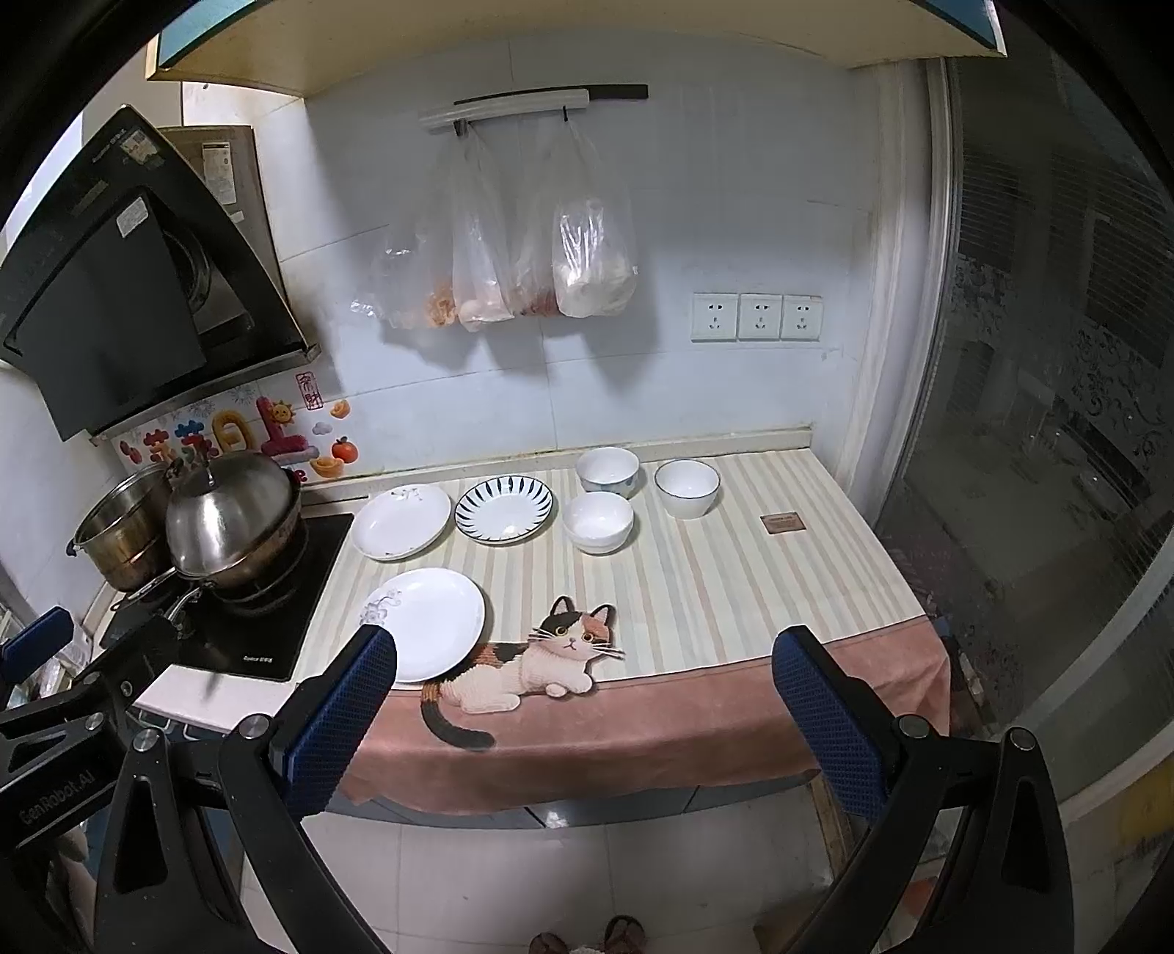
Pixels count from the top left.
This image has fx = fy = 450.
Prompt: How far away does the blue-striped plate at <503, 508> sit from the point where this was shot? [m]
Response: 0.837 meters

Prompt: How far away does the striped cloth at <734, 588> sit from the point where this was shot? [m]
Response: 0.646 meters

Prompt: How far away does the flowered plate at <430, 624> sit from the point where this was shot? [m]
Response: 0.632 meters

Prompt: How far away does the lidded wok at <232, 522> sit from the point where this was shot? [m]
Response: 0.561 meters

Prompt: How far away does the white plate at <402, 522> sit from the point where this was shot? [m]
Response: 0.825 meters

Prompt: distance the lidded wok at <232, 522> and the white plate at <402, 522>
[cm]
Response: 33.8 centimeters

